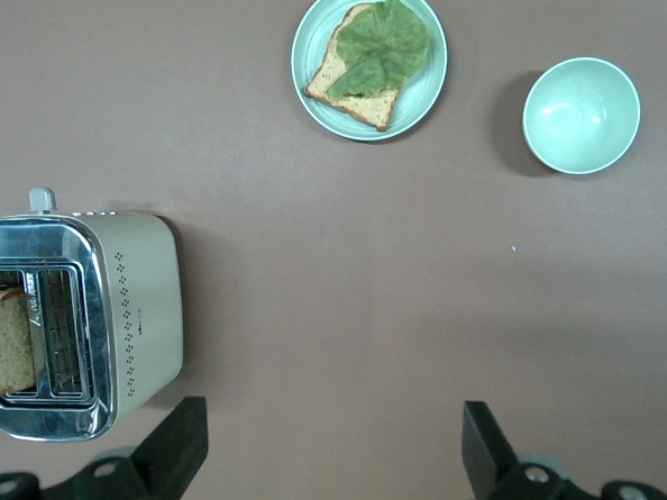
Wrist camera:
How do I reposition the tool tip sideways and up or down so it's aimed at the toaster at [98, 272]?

left: 0.267 metres, then up: 0.024 metres

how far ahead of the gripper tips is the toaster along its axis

roughly 0.290 metres

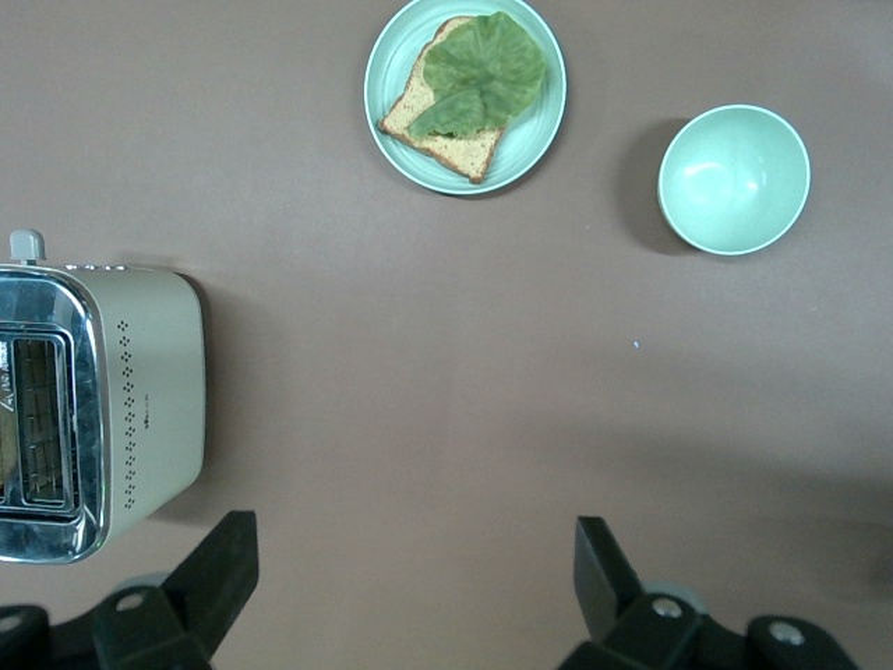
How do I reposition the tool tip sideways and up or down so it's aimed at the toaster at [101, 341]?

left: 0.272 metres, then up: 0.038 metres

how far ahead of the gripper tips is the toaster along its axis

roughly 0.271 metres

